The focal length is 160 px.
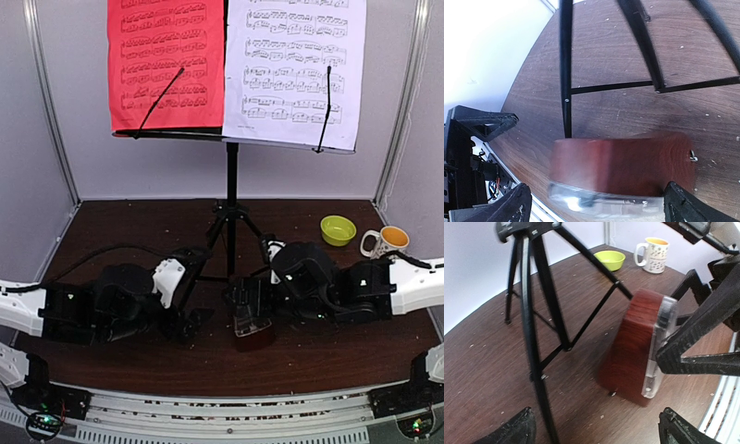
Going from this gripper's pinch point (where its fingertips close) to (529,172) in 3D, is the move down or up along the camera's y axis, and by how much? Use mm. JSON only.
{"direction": "down", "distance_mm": 107}

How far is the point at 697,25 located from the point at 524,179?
57.2 cm

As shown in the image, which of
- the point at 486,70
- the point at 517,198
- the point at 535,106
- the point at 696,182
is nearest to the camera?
the point at 517,198

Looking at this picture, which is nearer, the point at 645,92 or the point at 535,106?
the point at 645,92

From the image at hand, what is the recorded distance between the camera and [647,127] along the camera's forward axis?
0.258 meters

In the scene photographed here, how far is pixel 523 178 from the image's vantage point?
0.364m

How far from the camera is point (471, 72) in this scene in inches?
18.43

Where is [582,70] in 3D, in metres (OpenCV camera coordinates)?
(-0.030, -0.100, 0.391)

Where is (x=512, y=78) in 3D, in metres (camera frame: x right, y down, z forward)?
(-0.363, -0.138, 0.623)

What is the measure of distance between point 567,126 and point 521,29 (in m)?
0.605

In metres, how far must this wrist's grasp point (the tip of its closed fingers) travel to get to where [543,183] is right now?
0.288

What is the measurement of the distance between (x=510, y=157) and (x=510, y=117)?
0.342 metres

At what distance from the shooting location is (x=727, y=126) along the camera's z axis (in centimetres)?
18.6

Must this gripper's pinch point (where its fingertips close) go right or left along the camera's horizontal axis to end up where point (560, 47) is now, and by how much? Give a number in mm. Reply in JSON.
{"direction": "left", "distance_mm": 33}

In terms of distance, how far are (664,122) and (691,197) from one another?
19.5 centimetres

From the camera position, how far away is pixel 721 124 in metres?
0.192

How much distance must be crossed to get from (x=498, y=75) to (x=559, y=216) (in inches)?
22.58

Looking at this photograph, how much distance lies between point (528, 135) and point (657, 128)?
33.8 cm

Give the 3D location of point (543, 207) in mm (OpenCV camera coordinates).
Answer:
(-119, 225, 302)

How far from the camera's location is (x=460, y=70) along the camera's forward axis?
430 millimetres

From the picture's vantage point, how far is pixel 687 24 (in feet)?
0.923

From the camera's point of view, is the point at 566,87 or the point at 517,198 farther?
the point at 566,87

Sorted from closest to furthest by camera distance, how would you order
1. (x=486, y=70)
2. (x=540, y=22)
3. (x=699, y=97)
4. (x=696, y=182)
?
(x=696, y=182), (x=699, y=97), (x=486, y=70), (x=540, y=22)

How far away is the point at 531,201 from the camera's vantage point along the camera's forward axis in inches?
3.68

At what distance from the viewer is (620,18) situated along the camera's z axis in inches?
15.70

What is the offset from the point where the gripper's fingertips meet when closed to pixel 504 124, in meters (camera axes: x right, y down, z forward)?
(-0.107, -0.038, 0.070)
